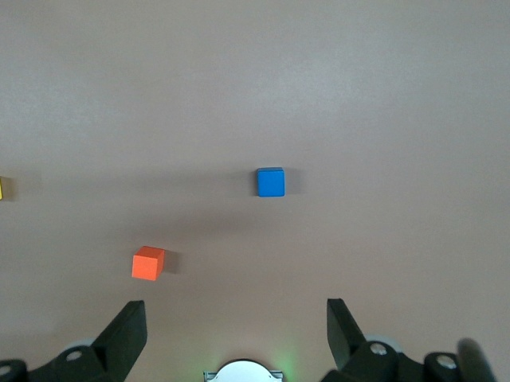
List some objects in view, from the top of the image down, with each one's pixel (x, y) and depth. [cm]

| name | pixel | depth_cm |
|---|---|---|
| blue cube | [271, 183] | 57.9 |
| orange cube | [148, 262] | 61.8 |

